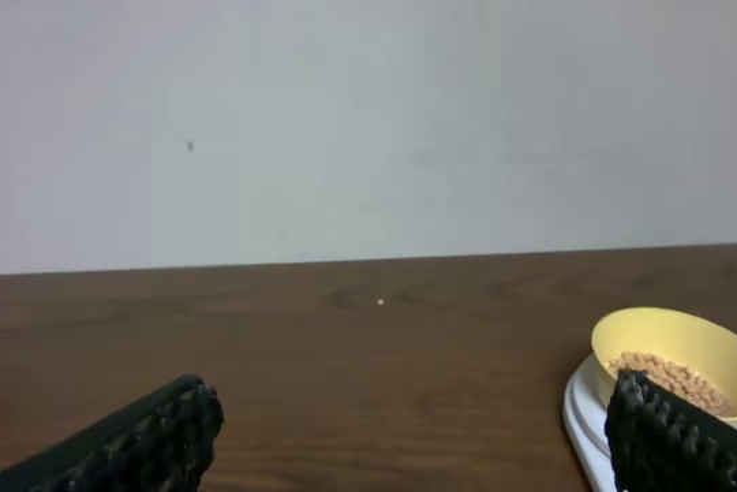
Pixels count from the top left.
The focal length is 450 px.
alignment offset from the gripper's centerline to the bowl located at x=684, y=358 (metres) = right by 0.218, down by 0.167
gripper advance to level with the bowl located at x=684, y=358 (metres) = 0.212
